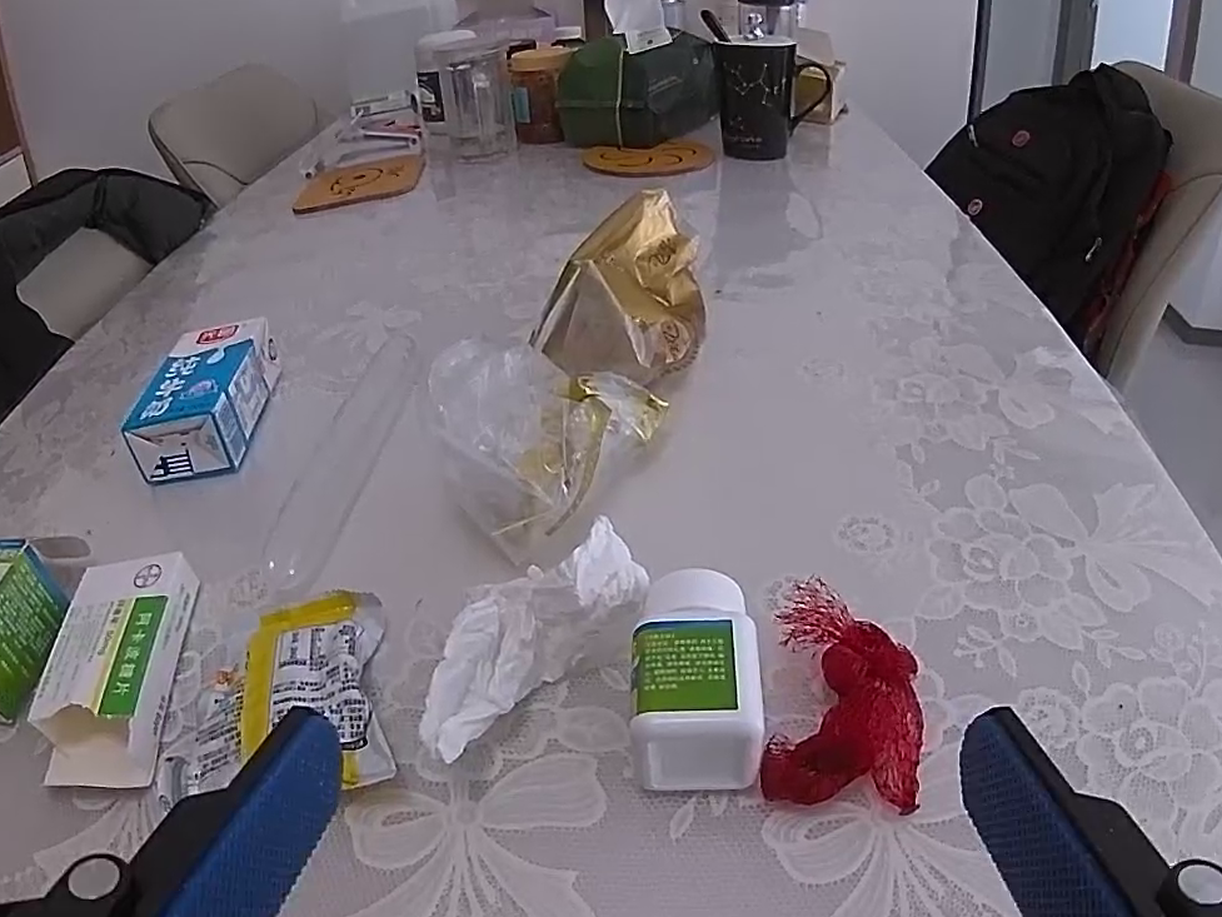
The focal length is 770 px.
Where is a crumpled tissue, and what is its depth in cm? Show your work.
Position in the image: (534, 642)
Endpoints: (422, 709), (629, 551)
Size in the image = sqrt((629 - 422)^2 + (709 - 551)^2) = 260 px
Actual size ≈ 9.1 cm
Depth = focal length * actual size / size in the image = 770 * 9.1 / 260 = 26.9 cm
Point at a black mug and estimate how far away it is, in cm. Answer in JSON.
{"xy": [759, 98], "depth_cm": 69.0}
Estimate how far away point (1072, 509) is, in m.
0.34
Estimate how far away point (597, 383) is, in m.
0.34
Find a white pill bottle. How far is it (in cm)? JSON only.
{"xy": [697, 679], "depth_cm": 22.8}
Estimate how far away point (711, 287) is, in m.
0.51
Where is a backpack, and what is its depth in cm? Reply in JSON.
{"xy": [1066, 192], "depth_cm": 82.1}
